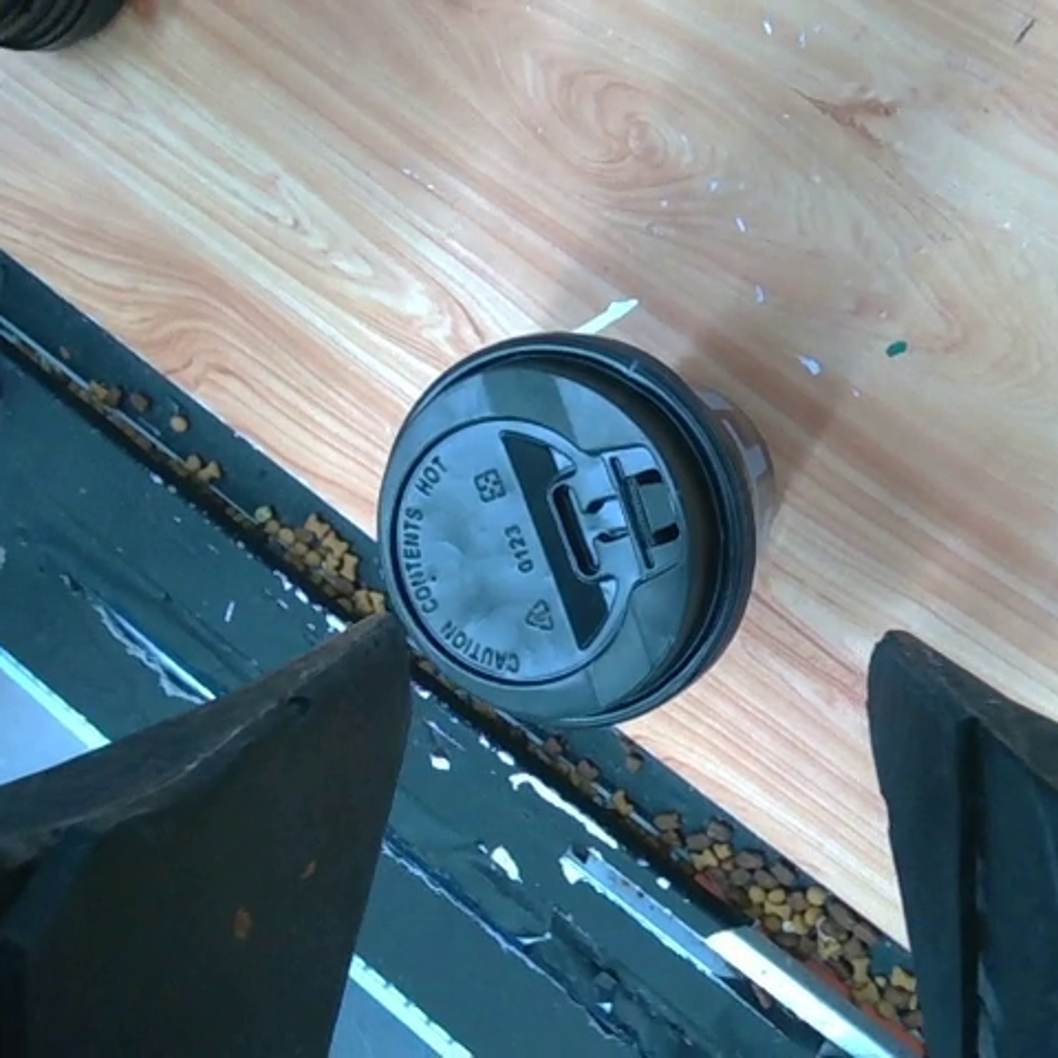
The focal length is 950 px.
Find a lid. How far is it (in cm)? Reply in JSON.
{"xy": [549, 501], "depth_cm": 20.3}
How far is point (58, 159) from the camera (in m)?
0.360
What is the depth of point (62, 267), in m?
0.369
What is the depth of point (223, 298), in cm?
34.6
